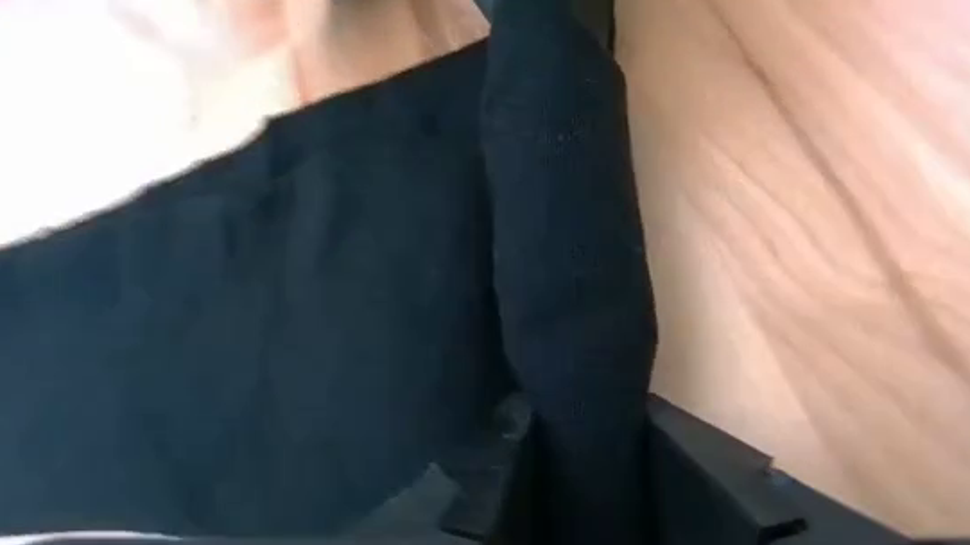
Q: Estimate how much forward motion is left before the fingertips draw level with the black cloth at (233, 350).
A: 2.1 in more.
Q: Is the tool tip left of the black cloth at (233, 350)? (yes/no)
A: no
